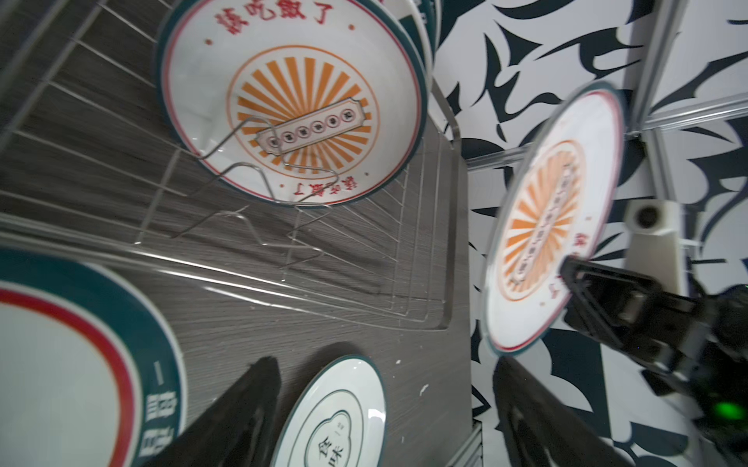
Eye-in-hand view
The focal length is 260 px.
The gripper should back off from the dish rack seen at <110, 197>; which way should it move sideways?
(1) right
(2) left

1

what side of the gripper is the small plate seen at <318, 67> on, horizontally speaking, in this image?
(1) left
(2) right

1

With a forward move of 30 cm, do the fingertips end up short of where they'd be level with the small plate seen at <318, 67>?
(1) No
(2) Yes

1

